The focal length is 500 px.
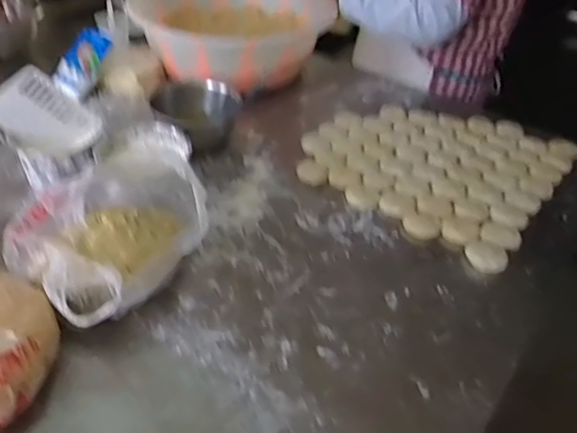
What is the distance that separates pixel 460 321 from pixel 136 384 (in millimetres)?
431

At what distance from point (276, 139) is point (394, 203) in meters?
0.281

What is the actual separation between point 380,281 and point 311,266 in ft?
0.332

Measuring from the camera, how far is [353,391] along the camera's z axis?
0.607m

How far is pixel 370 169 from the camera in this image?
3.093 feet

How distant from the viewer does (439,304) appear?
2.355 feet

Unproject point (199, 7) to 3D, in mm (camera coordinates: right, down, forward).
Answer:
(-233, -535, 1296)

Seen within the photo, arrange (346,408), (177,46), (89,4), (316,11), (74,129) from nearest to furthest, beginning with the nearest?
(346,408) < (74,129) < (177,46) < (316,11) < (89,4)

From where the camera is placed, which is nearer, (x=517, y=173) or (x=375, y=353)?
(x=375, y=353)

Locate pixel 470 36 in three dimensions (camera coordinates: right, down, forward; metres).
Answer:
(0.391, -0.389, 1.161)

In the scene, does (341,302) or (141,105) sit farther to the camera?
(141,105)

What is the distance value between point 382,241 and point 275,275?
191 mm

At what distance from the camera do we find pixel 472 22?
113.1 centimetres

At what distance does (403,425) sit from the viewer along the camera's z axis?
0.588m

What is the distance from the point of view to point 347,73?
4.183 feet

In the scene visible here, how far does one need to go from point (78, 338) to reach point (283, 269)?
301 millimetres

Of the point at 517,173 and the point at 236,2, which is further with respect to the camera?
the point at 236,2

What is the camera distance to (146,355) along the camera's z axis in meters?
0.609

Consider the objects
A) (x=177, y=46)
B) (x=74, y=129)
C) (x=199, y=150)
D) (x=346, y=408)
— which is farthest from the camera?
(x=177, y=46)

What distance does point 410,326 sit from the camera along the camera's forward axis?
27.02 inches

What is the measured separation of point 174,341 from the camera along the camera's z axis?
62.5 centimetres

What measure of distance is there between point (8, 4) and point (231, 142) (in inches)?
28.31

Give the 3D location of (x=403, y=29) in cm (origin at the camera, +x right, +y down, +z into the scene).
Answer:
(23.5, -38.5, 109.2)
